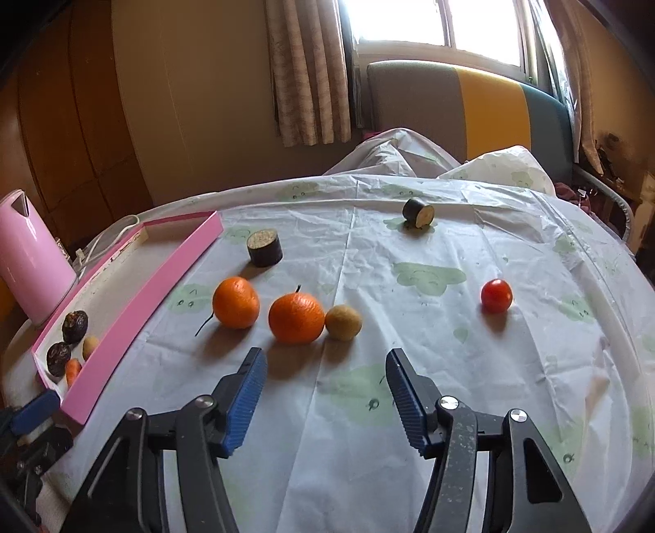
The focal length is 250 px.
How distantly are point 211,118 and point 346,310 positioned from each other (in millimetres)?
1409

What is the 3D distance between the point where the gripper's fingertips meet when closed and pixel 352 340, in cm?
5.2

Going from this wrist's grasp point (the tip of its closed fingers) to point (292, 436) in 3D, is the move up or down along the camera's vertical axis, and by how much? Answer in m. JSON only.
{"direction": "down", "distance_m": 0.051}

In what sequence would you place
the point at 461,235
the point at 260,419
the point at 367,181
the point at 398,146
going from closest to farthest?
the point at 260,419, the point at 461,235, the point at 367,181, the point at 398,146

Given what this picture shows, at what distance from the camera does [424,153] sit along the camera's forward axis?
64.9 centimetres

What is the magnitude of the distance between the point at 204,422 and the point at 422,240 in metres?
0.267

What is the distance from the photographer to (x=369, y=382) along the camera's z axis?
150mm

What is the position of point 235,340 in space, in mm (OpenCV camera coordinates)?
(-71, 42, 187)

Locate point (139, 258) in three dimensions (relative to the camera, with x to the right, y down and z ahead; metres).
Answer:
(-0.284, -0.043, 0.308)

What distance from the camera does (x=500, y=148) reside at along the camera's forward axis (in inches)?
30.91

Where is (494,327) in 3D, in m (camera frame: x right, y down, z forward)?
(0.134, 0.032, 0.165)

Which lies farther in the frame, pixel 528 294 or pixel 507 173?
pixel 507 173

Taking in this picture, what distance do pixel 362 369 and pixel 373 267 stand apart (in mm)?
111

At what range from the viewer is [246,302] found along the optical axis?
18.1 cm

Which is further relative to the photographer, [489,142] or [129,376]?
[489,142]

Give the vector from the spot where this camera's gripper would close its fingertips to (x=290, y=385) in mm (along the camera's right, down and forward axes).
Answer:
(-24, 28, 25)

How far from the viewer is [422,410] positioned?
0.072m

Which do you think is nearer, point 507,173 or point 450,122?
point 507,173

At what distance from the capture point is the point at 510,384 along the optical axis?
126 millimetres

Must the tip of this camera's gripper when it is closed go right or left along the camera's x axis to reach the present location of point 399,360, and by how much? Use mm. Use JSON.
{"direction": "right", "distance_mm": 34}

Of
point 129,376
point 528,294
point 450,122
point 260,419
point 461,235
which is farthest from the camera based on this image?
point 450,122

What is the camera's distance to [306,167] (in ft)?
3.837

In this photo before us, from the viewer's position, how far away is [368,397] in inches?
5.60

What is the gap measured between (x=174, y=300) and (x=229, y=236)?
12.2 cm

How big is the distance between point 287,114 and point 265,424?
1.113 m

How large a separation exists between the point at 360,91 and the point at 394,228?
0.974 metres

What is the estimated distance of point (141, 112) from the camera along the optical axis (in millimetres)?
954
